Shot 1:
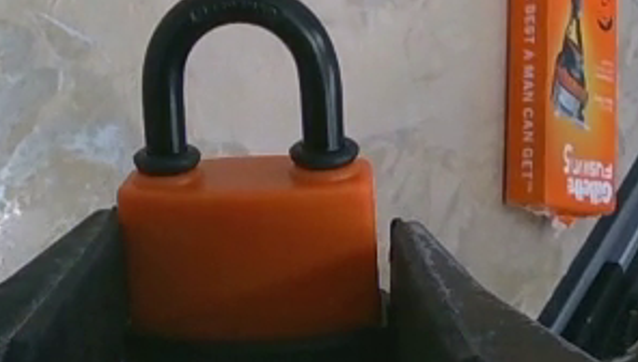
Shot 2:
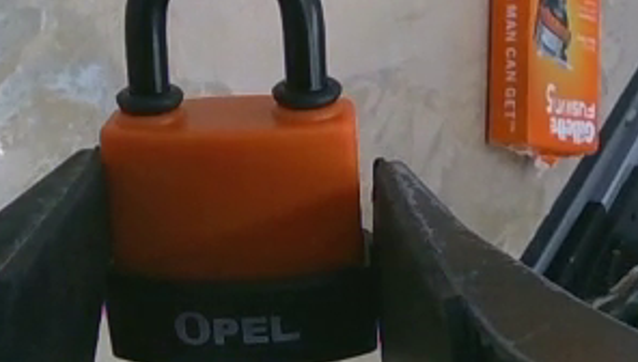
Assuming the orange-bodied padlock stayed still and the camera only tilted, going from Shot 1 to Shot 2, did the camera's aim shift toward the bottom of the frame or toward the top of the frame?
toward the bottom of the frame
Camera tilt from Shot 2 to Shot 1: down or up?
up
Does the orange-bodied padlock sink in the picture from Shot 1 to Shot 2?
no
